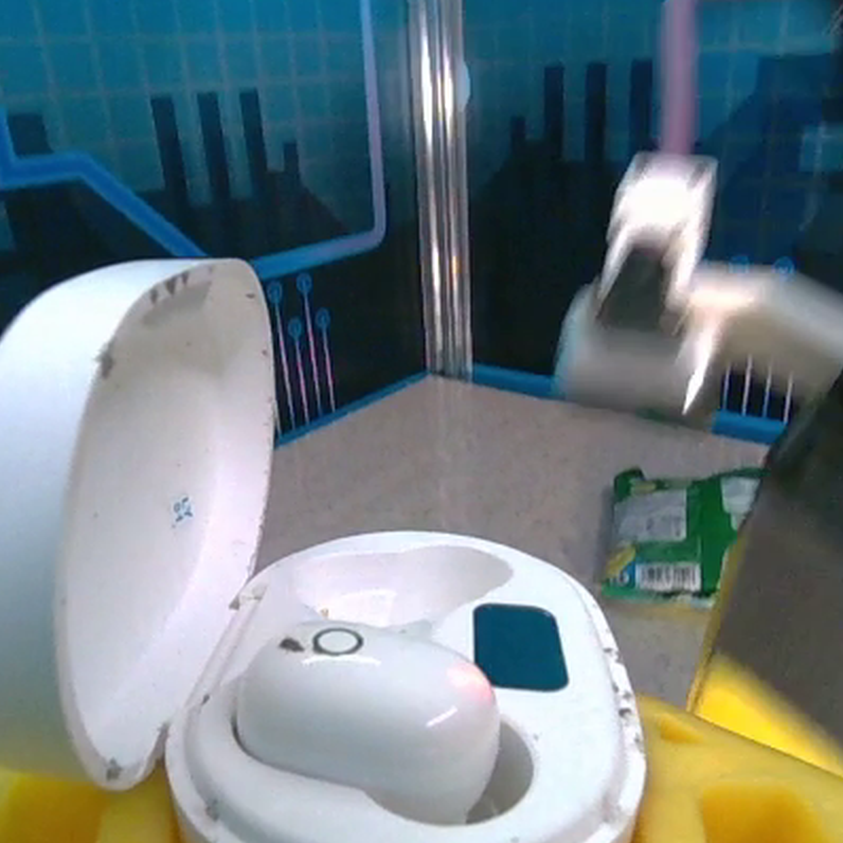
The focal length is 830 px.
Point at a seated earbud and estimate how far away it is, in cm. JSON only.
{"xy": [382, 712], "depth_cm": 5.9}
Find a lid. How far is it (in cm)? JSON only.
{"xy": [104, 505], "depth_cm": 6.1}
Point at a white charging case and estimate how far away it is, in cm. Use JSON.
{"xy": [104, 613], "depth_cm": 6.1}
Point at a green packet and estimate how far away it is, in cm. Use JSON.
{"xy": [674, 526], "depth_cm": 51.0}
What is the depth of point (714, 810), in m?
0.065
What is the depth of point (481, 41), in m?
0.793
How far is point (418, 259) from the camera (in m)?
0.891
